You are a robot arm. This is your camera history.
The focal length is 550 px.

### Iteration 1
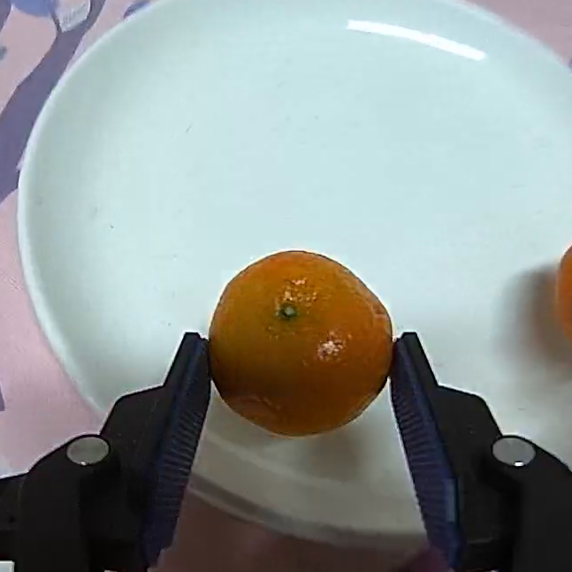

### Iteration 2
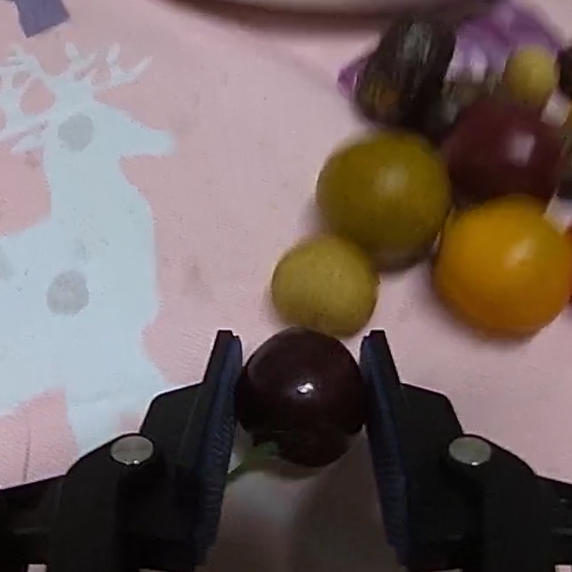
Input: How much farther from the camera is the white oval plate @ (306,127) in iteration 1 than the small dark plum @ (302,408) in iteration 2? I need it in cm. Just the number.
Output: 13.0
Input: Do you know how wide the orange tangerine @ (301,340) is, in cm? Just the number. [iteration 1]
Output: 4.2
